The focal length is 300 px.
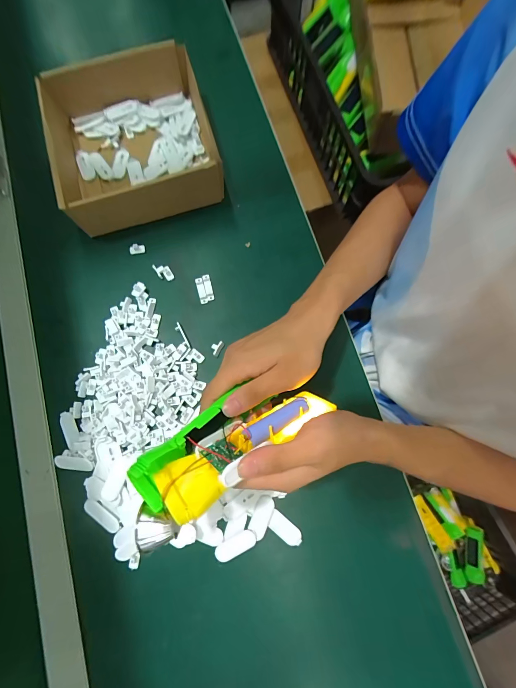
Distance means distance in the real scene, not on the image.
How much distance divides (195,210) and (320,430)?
1.176 feet

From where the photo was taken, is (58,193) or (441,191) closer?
(441,191)

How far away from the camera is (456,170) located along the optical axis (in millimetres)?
266

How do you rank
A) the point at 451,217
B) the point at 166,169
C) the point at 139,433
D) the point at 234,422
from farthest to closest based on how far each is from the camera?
the point at 166,169 > the point at 139,433 > the point at 451,217 > the point at 234,422

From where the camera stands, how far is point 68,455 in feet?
1.10

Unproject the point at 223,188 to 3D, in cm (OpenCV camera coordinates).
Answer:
(-5.0, -21.2, 42.7)

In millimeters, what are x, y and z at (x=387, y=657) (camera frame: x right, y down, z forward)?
(144, 353, 321)

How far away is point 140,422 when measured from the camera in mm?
344

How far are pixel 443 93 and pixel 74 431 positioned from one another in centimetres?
49.9

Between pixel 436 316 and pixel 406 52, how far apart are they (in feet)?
2.56

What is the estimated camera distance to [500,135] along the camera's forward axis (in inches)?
9.13

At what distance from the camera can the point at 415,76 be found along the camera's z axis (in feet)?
2.61

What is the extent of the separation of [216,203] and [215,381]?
0.964 feet

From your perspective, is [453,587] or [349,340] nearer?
[349,340]

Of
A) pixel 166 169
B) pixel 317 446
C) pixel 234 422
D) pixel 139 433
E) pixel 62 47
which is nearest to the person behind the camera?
pixel 317 446

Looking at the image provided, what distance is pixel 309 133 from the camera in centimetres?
77.2

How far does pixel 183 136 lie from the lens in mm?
457

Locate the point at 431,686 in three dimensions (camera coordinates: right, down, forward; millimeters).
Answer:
(186, 370, 309)

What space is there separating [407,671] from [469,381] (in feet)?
1.07

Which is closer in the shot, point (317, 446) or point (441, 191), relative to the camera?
point (317, 446)

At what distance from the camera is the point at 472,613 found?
2.964 ft

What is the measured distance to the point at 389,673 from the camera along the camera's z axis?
12.41 inches

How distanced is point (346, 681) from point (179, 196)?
0.60 m
